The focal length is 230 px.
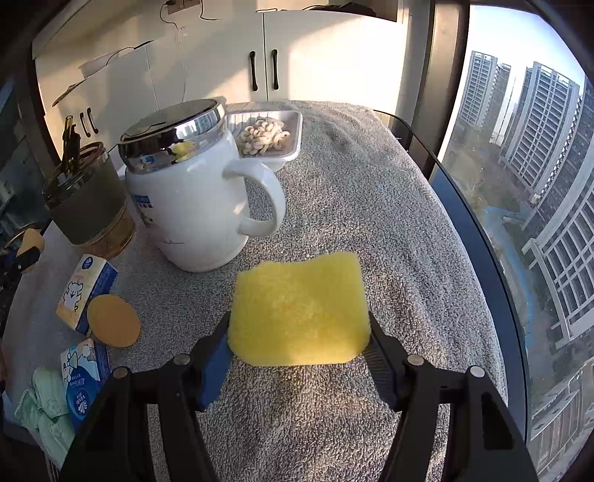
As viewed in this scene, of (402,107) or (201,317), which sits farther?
(402,107)

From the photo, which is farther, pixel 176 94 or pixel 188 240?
pixel 176 94

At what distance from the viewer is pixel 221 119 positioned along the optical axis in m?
0.116

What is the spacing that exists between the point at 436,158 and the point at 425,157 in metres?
0.021

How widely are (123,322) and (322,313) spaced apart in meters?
0.140

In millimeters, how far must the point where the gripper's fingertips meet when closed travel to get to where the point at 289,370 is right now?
36

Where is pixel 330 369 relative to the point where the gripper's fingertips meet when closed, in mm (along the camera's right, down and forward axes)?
(20, 36, 4)

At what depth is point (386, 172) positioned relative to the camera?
267mm

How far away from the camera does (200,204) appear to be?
13.1cm

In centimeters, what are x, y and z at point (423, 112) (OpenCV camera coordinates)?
(36.1, -41.7, 48.4)

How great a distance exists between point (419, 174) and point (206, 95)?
64.5 cm

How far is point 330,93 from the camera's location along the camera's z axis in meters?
0.535

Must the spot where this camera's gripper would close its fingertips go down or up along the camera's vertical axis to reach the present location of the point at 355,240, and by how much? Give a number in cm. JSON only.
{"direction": "up", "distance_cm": 5.1}

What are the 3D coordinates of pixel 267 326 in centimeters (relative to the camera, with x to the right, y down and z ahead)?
(-1.3, 3.0, 9.7)

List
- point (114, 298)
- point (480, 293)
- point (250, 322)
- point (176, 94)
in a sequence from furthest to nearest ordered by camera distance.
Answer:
1. point (176, 94)
2. point (480, 293)
3. point (114, 298)
4. point (250, 322)

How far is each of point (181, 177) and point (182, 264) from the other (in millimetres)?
81

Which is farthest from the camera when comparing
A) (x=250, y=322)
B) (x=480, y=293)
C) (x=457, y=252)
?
(x=457, y=252)

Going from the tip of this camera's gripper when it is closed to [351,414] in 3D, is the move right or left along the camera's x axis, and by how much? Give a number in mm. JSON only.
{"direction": "right", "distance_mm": 32}

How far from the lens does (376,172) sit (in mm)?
266

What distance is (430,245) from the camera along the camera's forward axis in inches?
7.68

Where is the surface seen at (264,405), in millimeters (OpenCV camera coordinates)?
(-21, 91, 119)

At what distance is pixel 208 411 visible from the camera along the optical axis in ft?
0.372

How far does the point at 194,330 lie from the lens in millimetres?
148

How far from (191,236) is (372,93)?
0.673 metres

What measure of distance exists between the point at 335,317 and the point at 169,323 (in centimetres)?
12.9

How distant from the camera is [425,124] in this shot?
0.510 metres

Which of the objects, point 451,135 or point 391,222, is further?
point 451,135
